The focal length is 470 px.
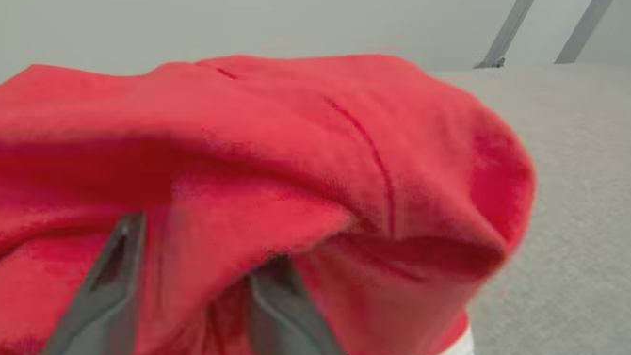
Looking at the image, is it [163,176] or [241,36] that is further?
[241,36]

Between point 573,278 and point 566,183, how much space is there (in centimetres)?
9.3

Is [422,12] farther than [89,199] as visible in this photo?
Yes

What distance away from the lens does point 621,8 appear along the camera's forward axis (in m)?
0.888

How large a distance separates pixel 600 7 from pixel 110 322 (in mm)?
1027

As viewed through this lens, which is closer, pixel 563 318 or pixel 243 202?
pixel 243 202

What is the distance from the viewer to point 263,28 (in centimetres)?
67.9

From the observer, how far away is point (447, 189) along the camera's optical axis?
0.102 metres

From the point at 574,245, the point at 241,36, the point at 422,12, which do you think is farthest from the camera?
the point at 422,12

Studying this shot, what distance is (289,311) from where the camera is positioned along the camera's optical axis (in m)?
0.079

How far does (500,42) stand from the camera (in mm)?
1138

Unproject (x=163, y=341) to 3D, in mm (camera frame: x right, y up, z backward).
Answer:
(-31, -34, -89)

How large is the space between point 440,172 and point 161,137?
0.194 ft

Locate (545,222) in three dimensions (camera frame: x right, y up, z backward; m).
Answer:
(0.112, -0.023, -0.262)

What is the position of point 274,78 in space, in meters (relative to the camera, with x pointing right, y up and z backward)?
(-0.010, 0.024, -0.116)

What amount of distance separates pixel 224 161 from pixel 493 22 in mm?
1087

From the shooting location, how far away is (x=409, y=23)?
89.4cm

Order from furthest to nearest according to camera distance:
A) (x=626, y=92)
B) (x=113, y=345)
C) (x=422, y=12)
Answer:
(x=422, y=12), (x=626, y=92), (x=113, y=345)

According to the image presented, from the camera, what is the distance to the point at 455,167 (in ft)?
0.378

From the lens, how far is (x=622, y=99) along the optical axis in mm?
495

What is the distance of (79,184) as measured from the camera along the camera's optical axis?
0.098 meters

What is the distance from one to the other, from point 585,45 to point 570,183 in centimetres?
74.3
